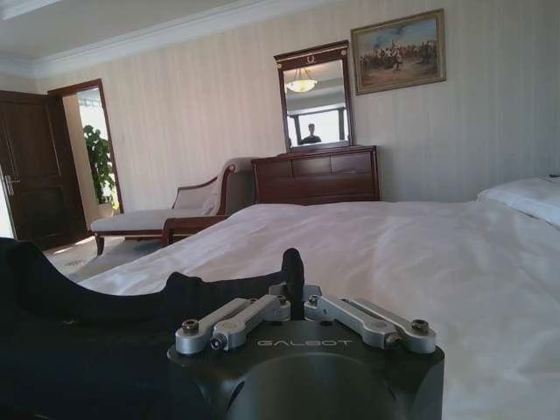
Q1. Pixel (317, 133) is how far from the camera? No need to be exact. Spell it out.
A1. Three hundred forty-seven centimetres

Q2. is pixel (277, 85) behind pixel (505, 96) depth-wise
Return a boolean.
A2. True

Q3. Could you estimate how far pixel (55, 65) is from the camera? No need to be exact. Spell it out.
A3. Four hundred forty-two centimetres

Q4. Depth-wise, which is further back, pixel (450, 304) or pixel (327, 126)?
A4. Pixel (327, 126)

